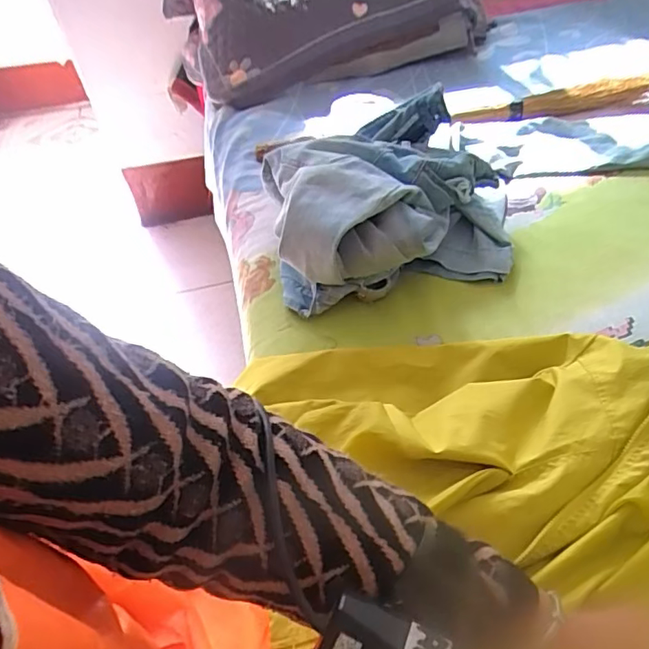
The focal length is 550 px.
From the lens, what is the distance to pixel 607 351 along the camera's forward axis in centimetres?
56.3

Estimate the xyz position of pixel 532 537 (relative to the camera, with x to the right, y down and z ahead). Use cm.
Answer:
(17.6, 18.1, 43.7)

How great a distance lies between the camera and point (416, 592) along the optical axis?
25.7cm

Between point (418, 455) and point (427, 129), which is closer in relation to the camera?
point (418, 455)

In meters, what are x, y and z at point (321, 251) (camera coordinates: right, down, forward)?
(-0.002, -0.079, 0.610)

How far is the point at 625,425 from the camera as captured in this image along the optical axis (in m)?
0.489

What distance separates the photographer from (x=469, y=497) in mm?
463

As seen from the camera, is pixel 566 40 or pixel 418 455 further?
pixel 566 40

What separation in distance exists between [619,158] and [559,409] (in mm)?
597

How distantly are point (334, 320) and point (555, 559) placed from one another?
0.390 meters

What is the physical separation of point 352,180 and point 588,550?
46.2cm

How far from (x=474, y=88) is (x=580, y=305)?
0.630 metres

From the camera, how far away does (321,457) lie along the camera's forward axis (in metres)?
0.280

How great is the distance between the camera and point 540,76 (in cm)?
113.5

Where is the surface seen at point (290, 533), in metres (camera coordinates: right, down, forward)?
(-0.016, 0.099, 0.257)

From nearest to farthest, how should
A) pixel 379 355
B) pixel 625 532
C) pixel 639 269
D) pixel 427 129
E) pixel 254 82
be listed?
pixel 625 532, pixel 379 355, pixel 639 269, pixel 427 129, pixel 254 82

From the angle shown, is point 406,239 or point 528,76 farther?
point 528,76

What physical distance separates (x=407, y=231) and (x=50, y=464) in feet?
1.682

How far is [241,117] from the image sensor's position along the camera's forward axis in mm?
1119

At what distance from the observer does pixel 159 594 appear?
17.42 inches

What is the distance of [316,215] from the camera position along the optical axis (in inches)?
24.58

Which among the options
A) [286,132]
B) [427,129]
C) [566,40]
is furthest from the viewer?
[566,40]

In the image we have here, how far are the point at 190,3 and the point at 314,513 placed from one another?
1301mm
